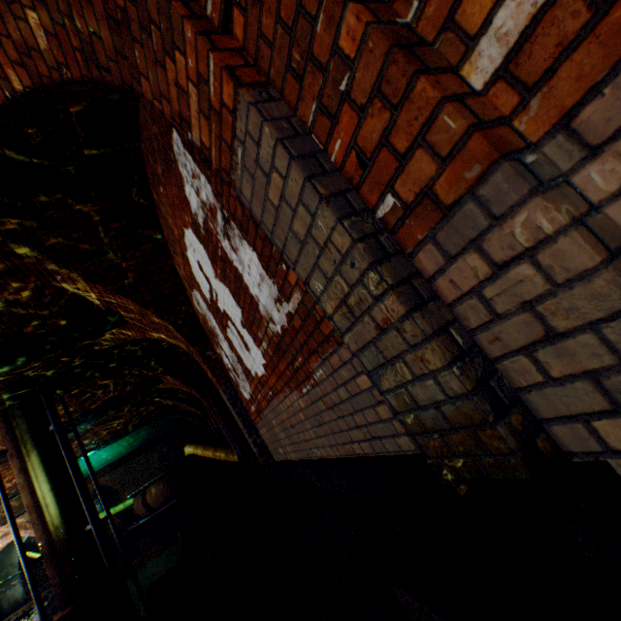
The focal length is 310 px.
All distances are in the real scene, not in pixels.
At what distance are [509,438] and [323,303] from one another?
2.52 ft

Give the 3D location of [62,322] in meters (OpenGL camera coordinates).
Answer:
(-4.09, -0.20, -5.12)

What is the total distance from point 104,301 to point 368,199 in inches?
219

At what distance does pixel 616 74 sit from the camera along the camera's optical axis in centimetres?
57

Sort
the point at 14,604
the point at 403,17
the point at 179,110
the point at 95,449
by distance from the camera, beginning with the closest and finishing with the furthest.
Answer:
1. the point at 403,17
2. the point at 179,110
3. the point at 95,449
4. the point at 14,604

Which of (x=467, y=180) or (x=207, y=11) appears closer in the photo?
(x=467, y=180)

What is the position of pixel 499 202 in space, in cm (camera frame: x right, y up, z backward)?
(41, 24, -68)

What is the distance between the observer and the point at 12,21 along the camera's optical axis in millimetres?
1831

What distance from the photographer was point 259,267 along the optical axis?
2234mm

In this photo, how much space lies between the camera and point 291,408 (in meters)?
3.07

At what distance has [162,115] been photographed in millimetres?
2607

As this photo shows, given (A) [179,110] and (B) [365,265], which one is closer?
(B) [365,265]

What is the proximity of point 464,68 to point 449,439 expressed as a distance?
41.1 inches

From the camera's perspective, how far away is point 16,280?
4.23 metres

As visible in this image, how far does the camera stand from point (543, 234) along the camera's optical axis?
632 millimetres

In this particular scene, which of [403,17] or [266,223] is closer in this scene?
[403,17]

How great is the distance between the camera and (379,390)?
123 cm

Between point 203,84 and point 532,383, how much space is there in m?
1.59

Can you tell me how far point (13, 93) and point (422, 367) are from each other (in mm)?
3307

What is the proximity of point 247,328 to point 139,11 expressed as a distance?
2355mm

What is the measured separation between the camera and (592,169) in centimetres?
65

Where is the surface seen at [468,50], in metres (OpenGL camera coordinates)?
(0.38, 0.62, -0.74)

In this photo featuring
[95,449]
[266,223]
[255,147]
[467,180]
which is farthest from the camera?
[95,449]
